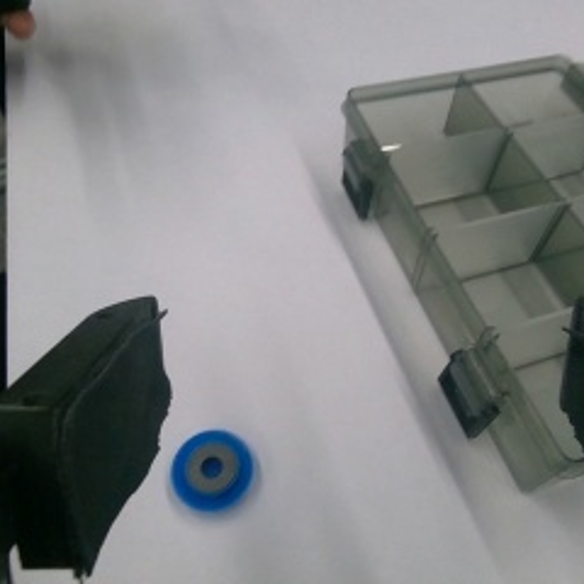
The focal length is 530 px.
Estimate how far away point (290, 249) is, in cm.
25.7
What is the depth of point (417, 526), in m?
0.187
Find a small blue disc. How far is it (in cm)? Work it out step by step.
Location: (210, 475)
Edge pixels: (171, 470), (251, 470)
Apparent size = 251 − 171 = 80 px
True size ≈ 2.9 cm
Depth = focal length × true size / apparent size = 530 × 2.9 / 80 = 19.2 cm
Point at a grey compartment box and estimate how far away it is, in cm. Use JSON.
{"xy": [558, 215], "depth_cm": 22.7}
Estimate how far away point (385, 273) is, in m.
0.251
